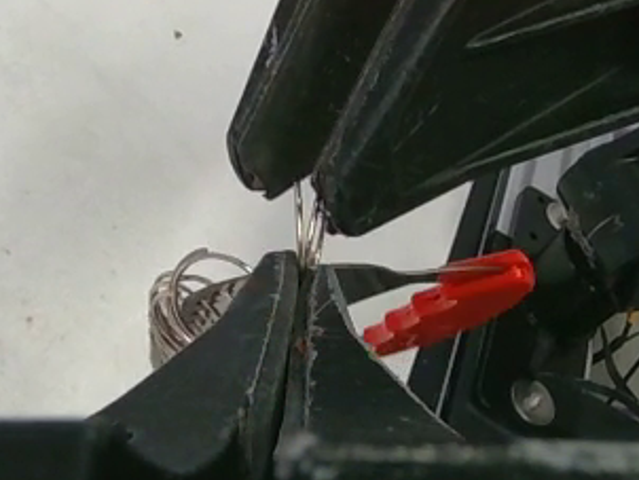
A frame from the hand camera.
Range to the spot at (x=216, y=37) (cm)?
Around 57.9 cm.
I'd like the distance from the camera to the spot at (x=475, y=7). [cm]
About 13.5 cm.
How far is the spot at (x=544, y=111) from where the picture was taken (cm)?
It's roughly 15.3 cm from the lens.
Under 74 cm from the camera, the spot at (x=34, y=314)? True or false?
True
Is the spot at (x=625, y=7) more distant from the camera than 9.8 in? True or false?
False
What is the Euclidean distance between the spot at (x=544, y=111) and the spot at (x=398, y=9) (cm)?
It comes to 3.5 cm.
